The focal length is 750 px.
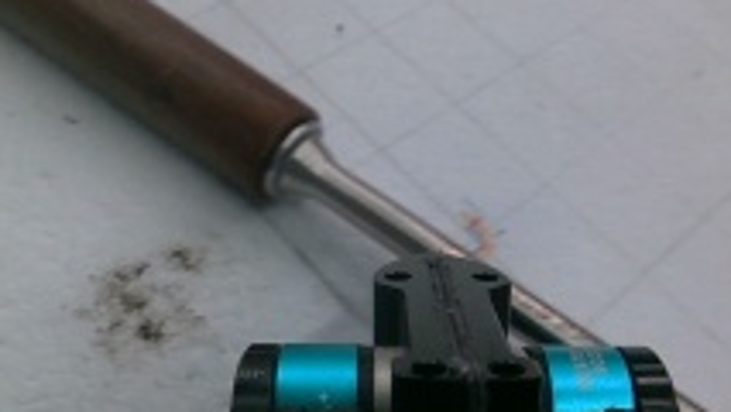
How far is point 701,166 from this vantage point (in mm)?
145

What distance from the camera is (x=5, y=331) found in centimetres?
10.7

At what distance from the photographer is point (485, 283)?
0.299 ft

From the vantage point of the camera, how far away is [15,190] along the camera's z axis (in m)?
0.12

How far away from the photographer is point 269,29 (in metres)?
0.15

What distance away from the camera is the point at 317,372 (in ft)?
0.26

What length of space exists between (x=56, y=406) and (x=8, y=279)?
0.02 metres

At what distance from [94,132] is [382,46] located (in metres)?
0.06

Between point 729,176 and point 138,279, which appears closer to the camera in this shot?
point 138,279

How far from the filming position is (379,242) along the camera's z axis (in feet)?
0.40

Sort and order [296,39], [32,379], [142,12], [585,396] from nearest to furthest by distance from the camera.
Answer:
[585,396]
[32,379]
[142,12]
[296,39]

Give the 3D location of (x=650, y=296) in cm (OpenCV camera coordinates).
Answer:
(4.8, 1.6, 12.5)

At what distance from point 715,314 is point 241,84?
88mm

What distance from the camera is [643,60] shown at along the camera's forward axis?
16.1cm

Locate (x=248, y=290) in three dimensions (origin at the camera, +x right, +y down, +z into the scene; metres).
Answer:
(-0.018, 0.013, 0.116)

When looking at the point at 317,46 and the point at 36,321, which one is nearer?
the point at 36,321

